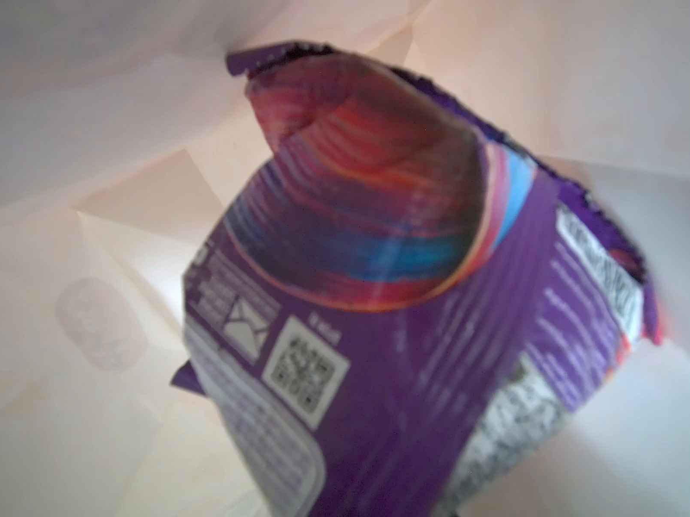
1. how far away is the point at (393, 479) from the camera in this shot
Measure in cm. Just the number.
5.4
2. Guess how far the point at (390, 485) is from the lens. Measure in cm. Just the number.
5.4
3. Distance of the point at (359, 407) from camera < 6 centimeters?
yes
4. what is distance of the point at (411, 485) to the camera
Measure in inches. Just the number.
2.1
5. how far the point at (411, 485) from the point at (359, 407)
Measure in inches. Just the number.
1.0
